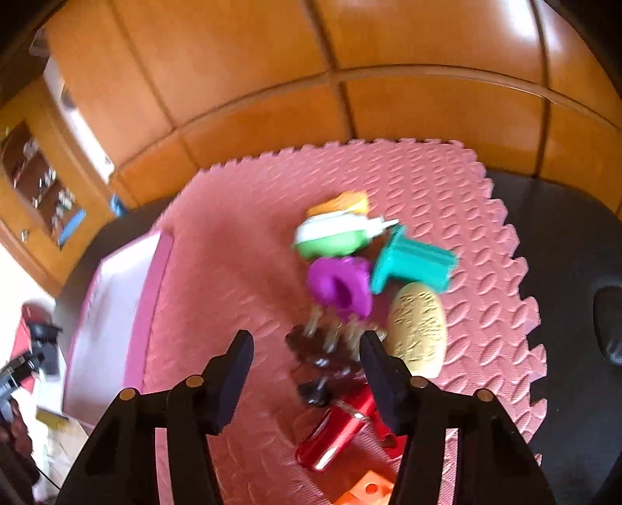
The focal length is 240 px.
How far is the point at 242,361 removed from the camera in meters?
0.095

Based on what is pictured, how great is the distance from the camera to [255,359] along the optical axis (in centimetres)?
19.0

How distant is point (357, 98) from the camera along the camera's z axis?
0.313 m

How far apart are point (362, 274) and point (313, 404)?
94 millimetres

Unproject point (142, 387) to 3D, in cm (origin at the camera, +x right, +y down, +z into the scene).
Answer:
(-17.8, 12.7, 19.4)

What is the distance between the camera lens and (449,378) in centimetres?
13.6

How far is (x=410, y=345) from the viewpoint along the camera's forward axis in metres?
0.137

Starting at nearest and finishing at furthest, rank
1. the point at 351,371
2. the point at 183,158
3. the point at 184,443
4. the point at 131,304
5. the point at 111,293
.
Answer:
the point at 184,443
the point at 351,371
the point at 131,304
the point at 111,293
the point at 183,158

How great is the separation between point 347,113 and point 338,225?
284mm

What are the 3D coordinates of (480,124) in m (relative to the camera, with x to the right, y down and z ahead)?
(0.295, -0.249, 0.264)

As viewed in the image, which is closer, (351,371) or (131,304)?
(351,371)

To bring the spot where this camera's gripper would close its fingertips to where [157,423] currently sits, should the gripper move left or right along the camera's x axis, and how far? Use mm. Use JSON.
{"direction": "left", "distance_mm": 51}

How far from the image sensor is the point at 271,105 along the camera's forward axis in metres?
0.357

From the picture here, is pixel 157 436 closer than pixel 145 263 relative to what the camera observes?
Yes

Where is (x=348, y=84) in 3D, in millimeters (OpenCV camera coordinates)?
(69, -302, 296)

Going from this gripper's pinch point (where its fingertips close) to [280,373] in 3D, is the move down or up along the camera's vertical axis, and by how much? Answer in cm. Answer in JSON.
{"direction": "down", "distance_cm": 4.5}

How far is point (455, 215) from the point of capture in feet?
0.723

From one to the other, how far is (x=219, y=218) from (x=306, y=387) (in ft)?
0.924

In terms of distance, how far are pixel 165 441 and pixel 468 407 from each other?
23.9 centimetres

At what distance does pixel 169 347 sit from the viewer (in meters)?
0.221

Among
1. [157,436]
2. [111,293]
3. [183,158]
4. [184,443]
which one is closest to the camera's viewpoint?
[184,443]

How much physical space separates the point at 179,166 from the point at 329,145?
401 mm

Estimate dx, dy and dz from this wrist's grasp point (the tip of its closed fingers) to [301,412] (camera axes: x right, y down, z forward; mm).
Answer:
(-4, 67, 24)

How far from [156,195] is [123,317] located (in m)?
0.533

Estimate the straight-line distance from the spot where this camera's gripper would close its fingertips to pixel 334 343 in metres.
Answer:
0.016

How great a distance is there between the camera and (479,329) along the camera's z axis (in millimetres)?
148

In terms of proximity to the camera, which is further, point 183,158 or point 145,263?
point 183,158
